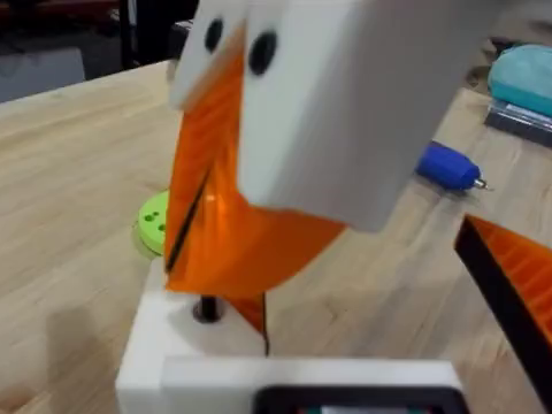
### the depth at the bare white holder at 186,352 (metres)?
0.104

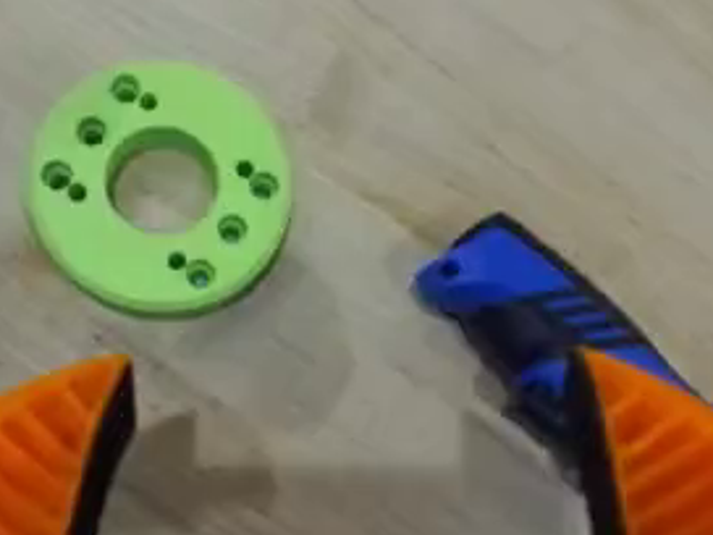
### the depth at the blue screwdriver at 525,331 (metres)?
0.320

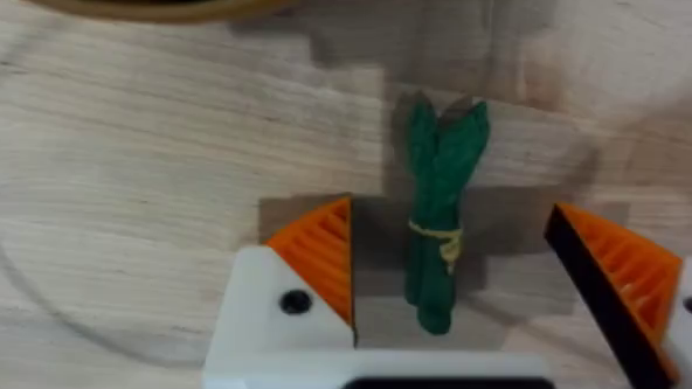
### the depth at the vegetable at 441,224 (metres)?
0.180

